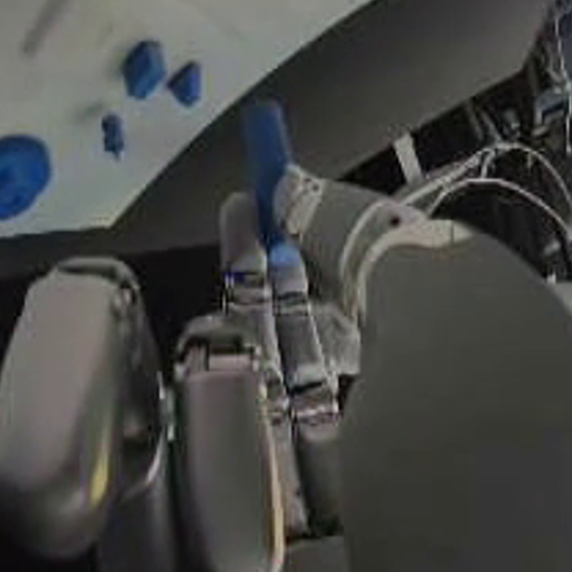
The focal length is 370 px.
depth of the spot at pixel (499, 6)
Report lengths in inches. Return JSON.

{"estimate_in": 12.3}

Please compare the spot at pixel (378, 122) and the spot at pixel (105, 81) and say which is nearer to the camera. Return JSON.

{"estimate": "spot at pixel (105, 81)"}

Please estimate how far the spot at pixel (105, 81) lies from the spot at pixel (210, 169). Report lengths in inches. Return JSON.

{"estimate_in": 8.3}

